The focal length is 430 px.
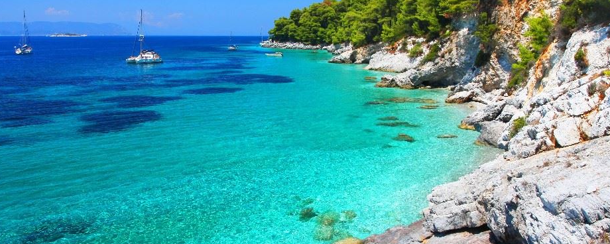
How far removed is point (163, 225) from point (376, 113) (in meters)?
21.5

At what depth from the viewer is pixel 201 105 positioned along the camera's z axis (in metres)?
38.2

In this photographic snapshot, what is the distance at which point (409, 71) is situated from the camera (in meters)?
46.9

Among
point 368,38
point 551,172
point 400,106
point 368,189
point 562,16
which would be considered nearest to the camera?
point 551,172

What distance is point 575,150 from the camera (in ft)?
40.1

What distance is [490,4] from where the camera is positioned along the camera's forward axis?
41089mm

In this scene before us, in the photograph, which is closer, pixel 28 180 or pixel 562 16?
pixel 28 180

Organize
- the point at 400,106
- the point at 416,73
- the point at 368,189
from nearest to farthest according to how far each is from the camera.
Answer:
1. the point at 368,189
2. the point at 400,106
3. the point at 416,73

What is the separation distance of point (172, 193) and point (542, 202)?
13.7m

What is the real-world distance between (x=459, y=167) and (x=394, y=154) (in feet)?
11.5

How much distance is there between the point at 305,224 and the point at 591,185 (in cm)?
915

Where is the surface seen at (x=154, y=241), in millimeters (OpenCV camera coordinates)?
(-4979, 3947, 14195)

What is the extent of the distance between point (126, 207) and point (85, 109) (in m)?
23.1

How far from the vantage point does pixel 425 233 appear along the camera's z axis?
491 inches

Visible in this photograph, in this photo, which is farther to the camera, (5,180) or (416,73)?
(416,73)

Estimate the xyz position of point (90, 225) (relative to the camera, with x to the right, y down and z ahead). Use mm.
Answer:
(-7580, 3668, 15112)

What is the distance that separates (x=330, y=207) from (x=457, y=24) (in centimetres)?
3664

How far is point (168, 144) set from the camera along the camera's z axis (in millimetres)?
25144

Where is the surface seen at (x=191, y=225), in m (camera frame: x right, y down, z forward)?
(-4.04, 3.69, 15.32)

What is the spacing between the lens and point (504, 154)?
16655mm

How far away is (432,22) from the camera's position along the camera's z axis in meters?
51.4

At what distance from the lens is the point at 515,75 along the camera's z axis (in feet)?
107

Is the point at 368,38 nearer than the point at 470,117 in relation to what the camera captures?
No
